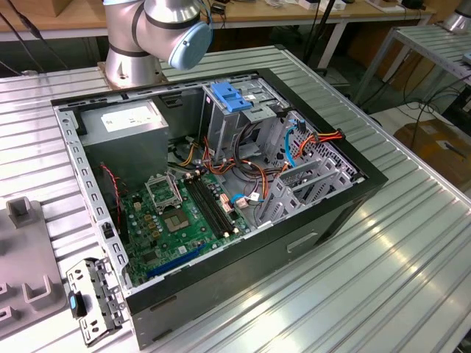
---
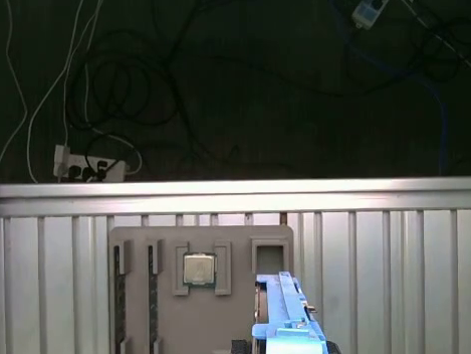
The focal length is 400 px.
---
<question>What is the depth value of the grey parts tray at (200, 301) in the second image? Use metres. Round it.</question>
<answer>0.4 m.</answer>
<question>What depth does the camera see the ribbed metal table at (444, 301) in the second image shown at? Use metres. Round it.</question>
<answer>0.4 m.</answer>
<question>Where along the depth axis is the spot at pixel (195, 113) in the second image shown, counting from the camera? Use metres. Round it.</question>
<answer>1.3 m.</answer>
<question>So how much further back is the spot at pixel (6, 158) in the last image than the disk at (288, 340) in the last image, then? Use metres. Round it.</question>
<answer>1.2 m.</answer>
